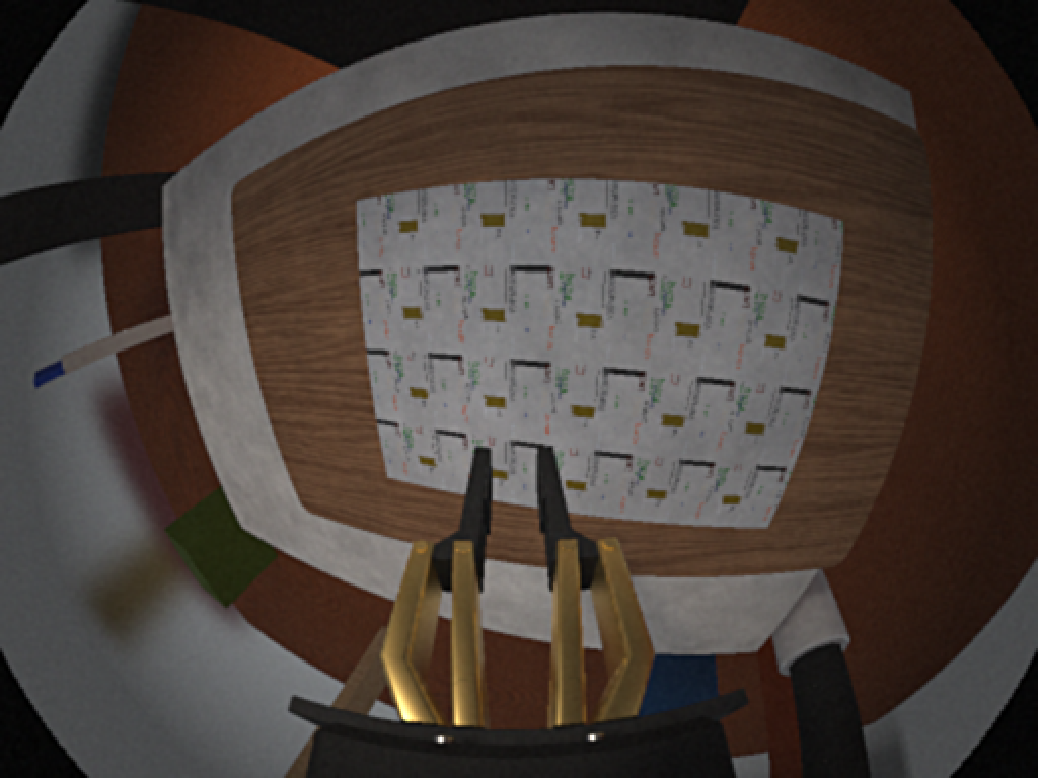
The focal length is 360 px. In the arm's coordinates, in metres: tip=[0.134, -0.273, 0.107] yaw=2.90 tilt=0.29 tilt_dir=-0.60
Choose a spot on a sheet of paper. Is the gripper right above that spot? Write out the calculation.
Sheet of paper: pixel (599, 341)
Where the gripper would land: (535, 421)
Offset right in the picture ≈ 0.035 m
Offset up in the picture ≈ 0.053 m
Picture right, in the arm's axes = (cos(yaw), sin(yaw)) = (cos(2.90), sin(2.90)) = (-0.971, 0.239)
Picture up, in the arm's axes = (-sin(yaw), cos(yaw)) = (-0.239, -0.971)
Move = offset right × picture right + offset up × picture up = 0.035 × (-0.971, 0.239) + 0.053 × (-0.239, -0.971) = (-0.047, -0.043) m
Target = tip + move = (0.134, -0.273) + (-0.047, -0.043) = (0.087, -0.316) m
Distance to move = √((-0.047)² + (-0.043)²) = 0.064 m
Lined up (within 0.02 m)? 0.064 ≥ 0.02, so no
